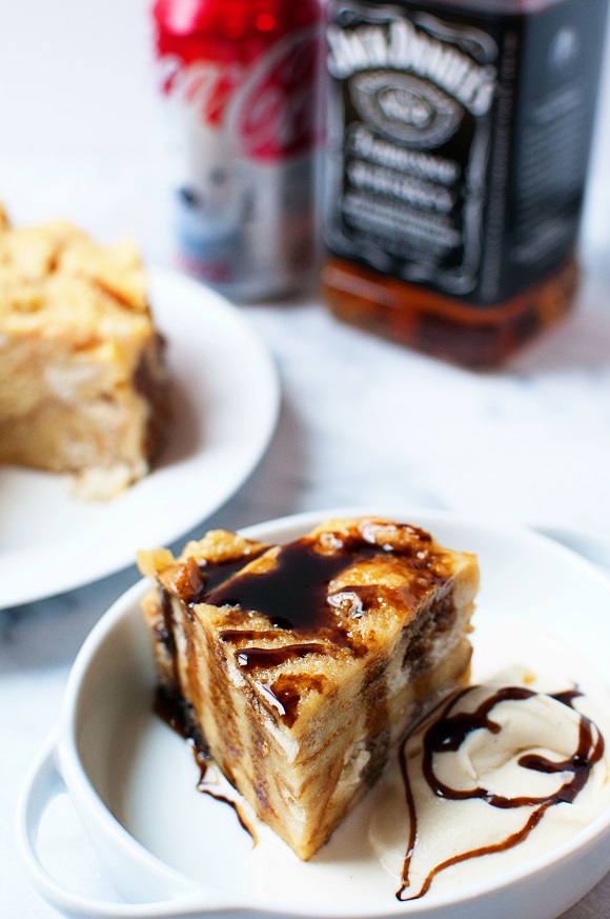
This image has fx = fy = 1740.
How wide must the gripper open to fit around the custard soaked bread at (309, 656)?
9.0 centimeters

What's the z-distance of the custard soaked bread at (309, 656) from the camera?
45.6 centimeters

